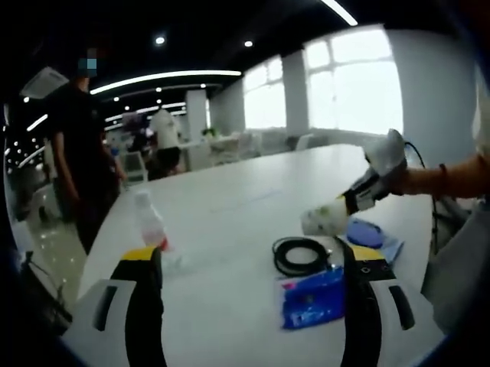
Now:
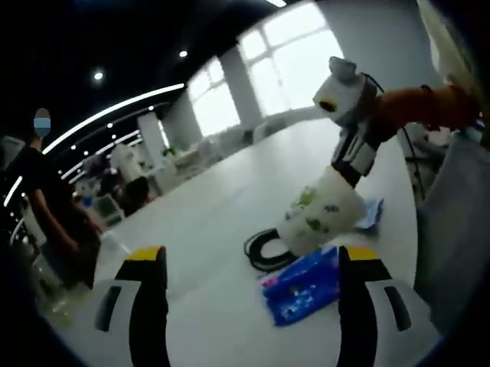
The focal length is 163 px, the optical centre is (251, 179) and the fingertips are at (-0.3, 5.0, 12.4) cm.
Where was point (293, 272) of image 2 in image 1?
[313, 283]
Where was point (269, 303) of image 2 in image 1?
[282, 305]
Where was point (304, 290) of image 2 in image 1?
[318, 301]
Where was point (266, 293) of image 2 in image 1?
[281, 295]
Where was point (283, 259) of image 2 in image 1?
[306, 268]
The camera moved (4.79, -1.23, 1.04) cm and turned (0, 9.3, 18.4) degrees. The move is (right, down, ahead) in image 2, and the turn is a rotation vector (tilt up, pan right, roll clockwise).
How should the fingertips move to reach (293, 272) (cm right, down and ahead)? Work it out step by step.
In image 1: (313, 283)
Lens distortion: too large to triangulate
Depth ≈ 20.6 cm
Right of the camera ≈ 6.2 cm
Down from the camera ≈ 13.7 cm
From the fingertips = (right, down, depth) - fingertips = (6.2, 13.7, 20.6) - (-0.3, 5.0, 12.4) = (6.5, 8.7, 8.2) cm
If I closed now, would that point be between the fingertips? no
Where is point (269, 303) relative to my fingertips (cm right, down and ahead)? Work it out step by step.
In image 1: (282, 305)
Lens distortion: too large to triangulate
Depth ≈ 18.4 cm
Right of the camera ≈ 2.6 cm
Down from the camera ≈ 17.8 cm
From the fingertips = (right, down, depth) - fingertips = (2.6, 17.8, 18.4) - (-0.3, 5.0, 12.4) = (2.9, 12.8, 6.0) cm
If I closed now, would that point be between the fingertips? no
